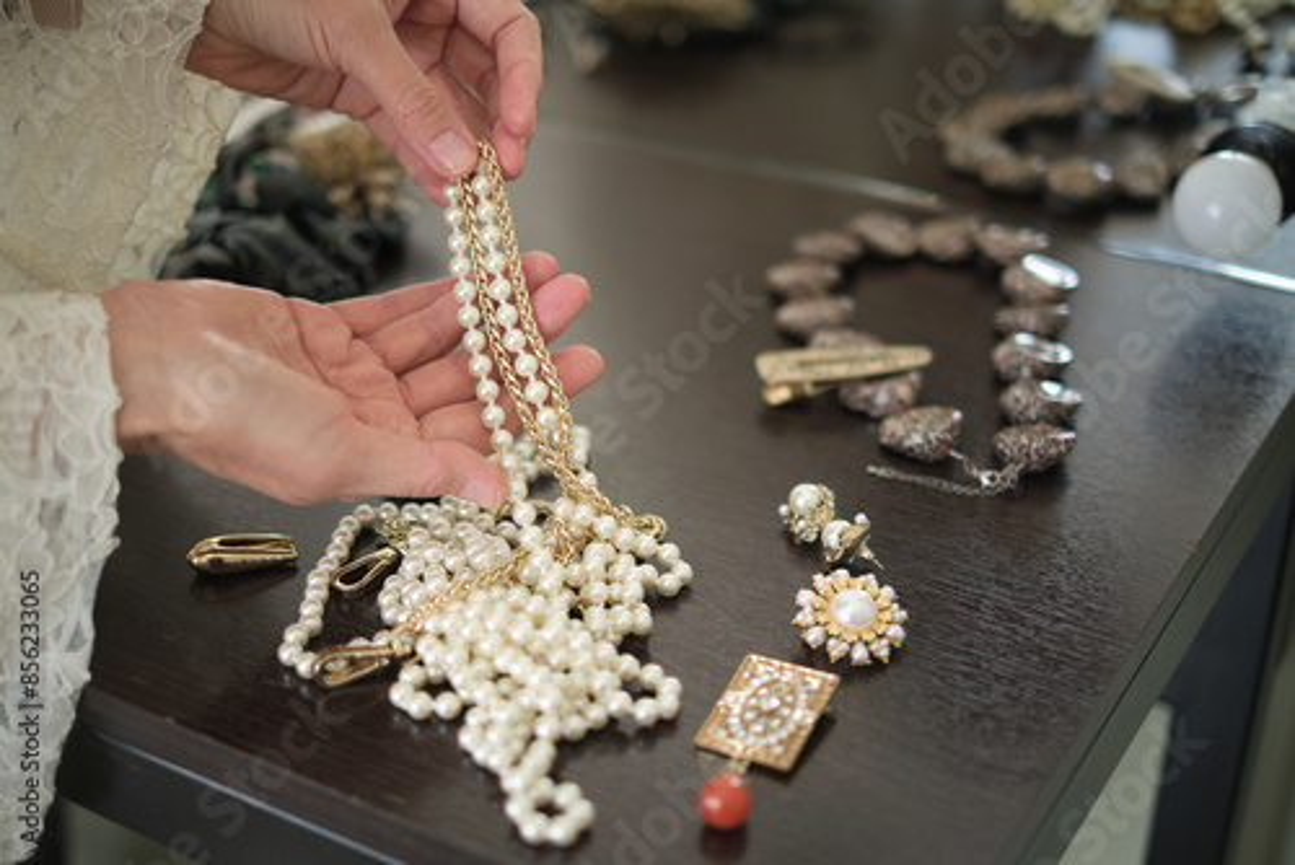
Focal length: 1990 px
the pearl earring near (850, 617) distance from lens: 71.7 cm
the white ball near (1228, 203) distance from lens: 92.2 cm
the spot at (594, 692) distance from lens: 68.9 cm
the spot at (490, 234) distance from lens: 79.8 cm
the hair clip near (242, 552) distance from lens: 75.1 cm
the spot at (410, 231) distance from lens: 102.9 cm
